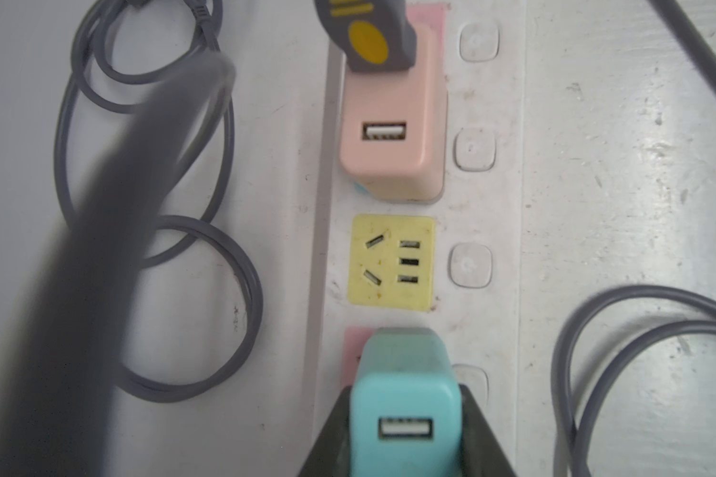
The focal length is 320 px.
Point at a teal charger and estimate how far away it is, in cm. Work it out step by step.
Location: (405, 396)
Endpoints: (350, 402), (461, 402)
Apparent size = 461 - 350 = 111 px
Real size ≈ 2.6 cm
Distance from the camera = focal length × real size / apparent size = 320 × 2.6 / 111 = 7.5 cm
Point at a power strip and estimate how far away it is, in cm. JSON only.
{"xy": [472, 315], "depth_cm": 12.7}
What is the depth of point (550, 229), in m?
0.145
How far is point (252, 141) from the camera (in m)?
0.182
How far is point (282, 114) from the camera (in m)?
0.179
